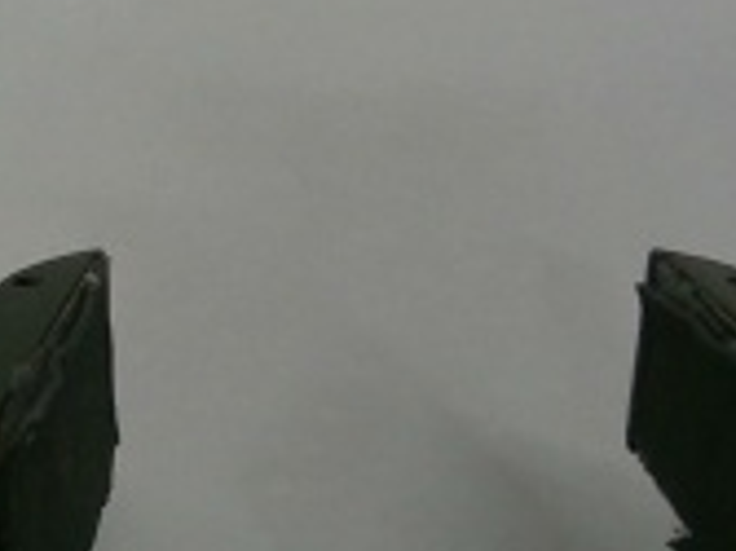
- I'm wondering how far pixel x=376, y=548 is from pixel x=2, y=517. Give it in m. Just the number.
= 0.064
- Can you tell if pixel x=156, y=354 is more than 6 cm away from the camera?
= yes
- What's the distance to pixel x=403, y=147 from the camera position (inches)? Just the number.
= 6.1
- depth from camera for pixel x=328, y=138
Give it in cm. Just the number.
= 15.5
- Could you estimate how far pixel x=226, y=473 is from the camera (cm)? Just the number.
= 12.7
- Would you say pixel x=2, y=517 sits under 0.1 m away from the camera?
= yes
